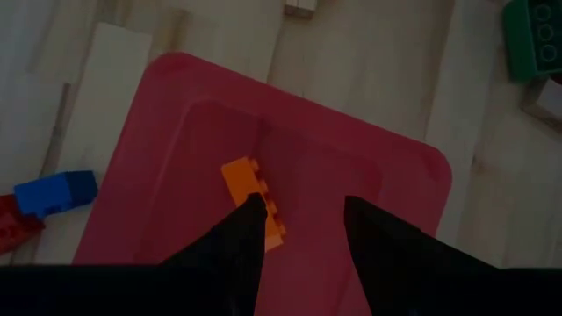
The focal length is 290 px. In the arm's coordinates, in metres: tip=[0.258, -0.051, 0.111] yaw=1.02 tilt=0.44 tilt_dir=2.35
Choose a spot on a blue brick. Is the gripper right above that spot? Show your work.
Blue brick: pixel (49, 196)
Spot straight below the gripper: (279, 196)
Offset right in the picture ≈ -0.151 m
Offset up in the picture ≈ 0.001 m
Picture right, in the arm's axes = (cos(yaw), sin(yaw)) = (cos(1.02), sin(1.02)) = (0.523, 0.852)
Picture up, in the arm's axes = (-sin(yaw), cos(yaw)) = (-0.852, 0.523)
Move = offset right × picture right + offset up × picture up = -0.151 × (0.523, 0.852) + 0.001 × (-0.852, 0.523) = (-0.080, -0.128) m
Target = tip + move = (0.258, -0.051) + (-0.080, -0.128) = (0.178, -0.179) m
Length of the move = √((-0.080)² + (-0.128)²) = 0.151 m
Lined up (within 0.02 m)? 0.151 ≥ 0.02, so no
